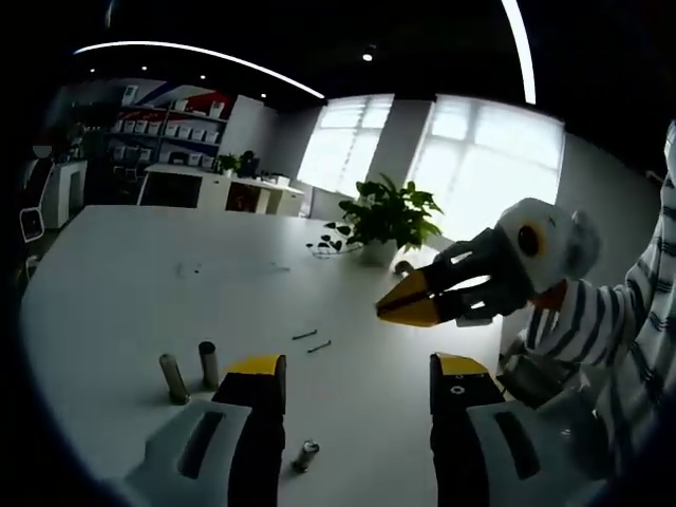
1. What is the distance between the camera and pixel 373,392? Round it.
Approximately 29 cm.
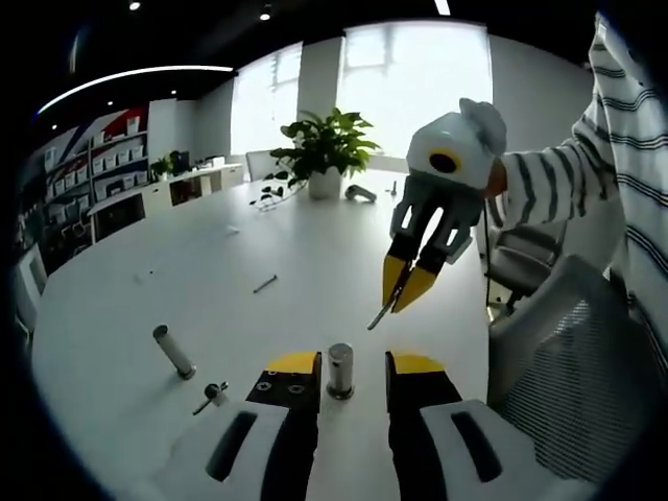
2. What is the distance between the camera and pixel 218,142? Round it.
Approximately 355 cm.
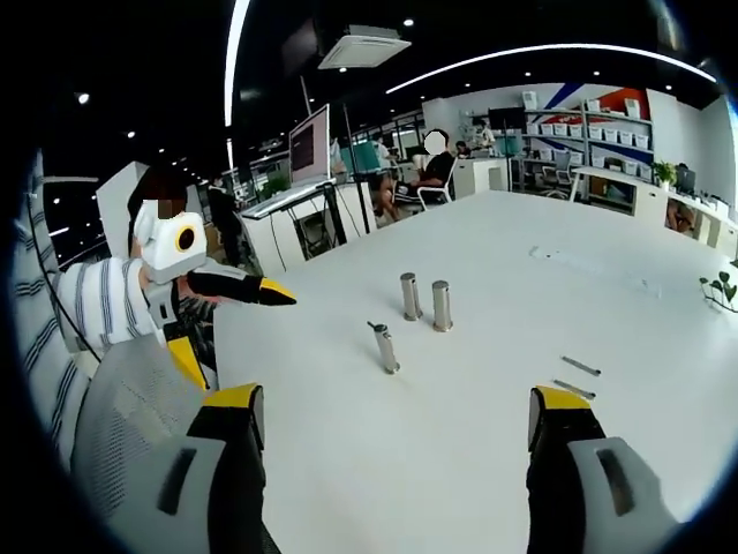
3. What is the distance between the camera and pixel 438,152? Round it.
Approximately 219 cm.
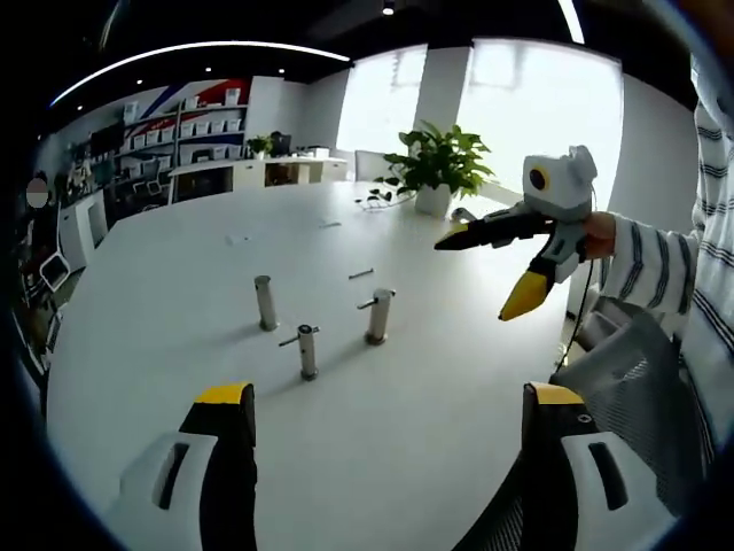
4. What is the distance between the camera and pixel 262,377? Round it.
Approximately 21 cm.
